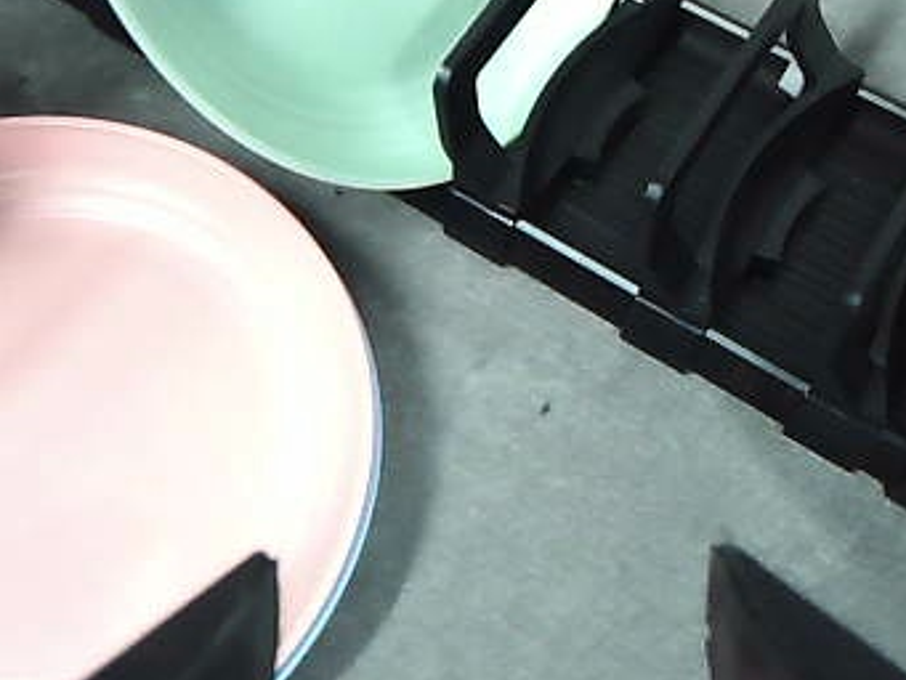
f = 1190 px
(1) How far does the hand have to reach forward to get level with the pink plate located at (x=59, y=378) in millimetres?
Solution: 228
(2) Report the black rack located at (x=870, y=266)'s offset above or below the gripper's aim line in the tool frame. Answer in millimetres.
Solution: 29 down
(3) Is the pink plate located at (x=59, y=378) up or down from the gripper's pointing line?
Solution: down
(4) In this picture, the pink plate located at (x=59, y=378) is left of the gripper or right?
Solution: left
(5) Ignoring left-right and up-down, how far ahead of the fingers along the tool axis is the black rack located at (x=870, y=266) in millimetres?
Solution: 180
